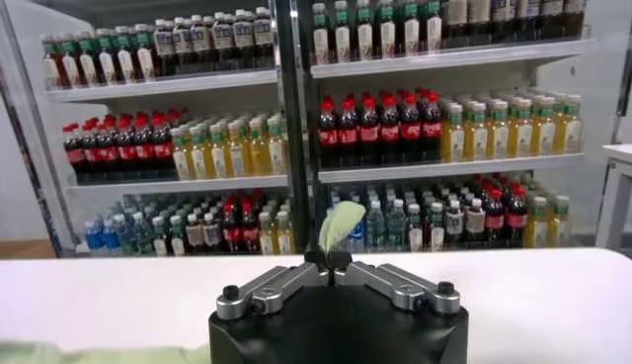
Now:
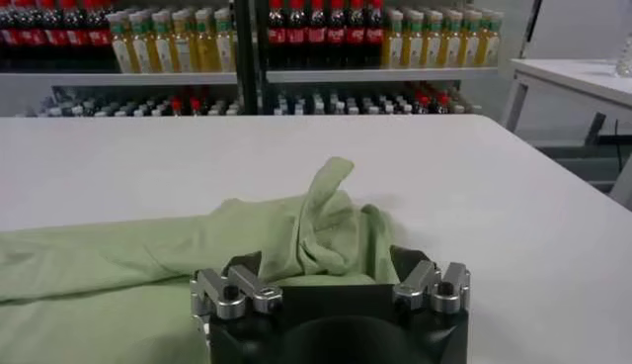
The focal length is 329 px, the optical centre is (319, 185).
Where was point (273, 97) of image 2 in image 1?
[325, 196]
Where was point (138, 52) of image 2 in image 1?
[196, 161]
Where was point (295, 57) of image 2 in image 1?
[348, 156]
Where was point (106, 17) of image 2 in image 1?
[170, 131]
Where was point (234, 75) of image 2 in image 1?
[285, 177]
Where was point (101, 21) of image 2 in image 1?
[165, 135]
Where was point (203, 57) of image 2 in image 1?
[256, 161]
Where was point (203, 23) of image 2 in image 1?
[257, 130]
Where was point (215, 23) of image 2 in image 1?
[268, 129]
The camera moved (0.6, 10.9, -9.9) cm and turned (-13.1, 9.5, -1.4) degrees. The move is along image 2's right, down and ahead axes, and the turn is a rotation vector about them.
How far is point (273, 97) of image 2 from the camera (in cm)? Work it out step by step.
In image 1: (325, 196)
Lens distortion: small
With the camera's turn undone = (325, 196) rotated by (13.1, -9.5, 1.4) degrees = (270, 119)
Shift in y = 119 − 97 = 22 px
Pixels from centre = 119 − 185 = -66 px
Depth = (focal length × move down − pixels from centre × move ahead) / shift = (329 × 10.9 − (-66) × (-9.9)) / 22 = (3586.1 − 653.4) / 22 = 2932.7 / 22 = 133.3 cm
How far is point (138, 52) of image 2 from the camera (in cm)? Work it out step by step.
In image 1: (196, 161)
Lens distortion: small
With the camera's turn undone = (196, 161) rotated by (13.1, -9.5, 1.4) degrees = (123, 73)
Shift in y = 73 − 52 = 21 px
Pixels from centre = 73 − 185 = -112 px
Depth = (focal length × move down − pixels from centre × move ahead) / shift = (329 × 10.9 − (-112) × (-9.9)) / 21 = (3586.1 − 1108.8) / 21 = 2477.3 / 21 = 118.0 cm
